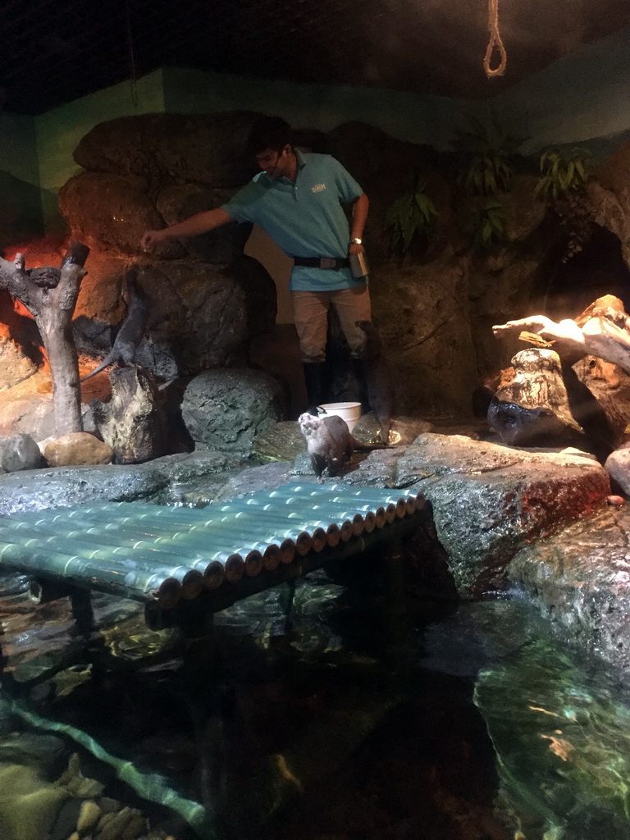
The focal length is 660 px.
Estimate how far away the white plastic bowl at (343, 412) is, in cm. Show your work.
Edges: (319, 414), (361, 414)
Actual size ≈ 37.9 cm
Apparent size = 361 - 319 = 42 px
Distance = focal length × actual size / apparent size = 660 × 37.9 / 42 = 595.6 cm
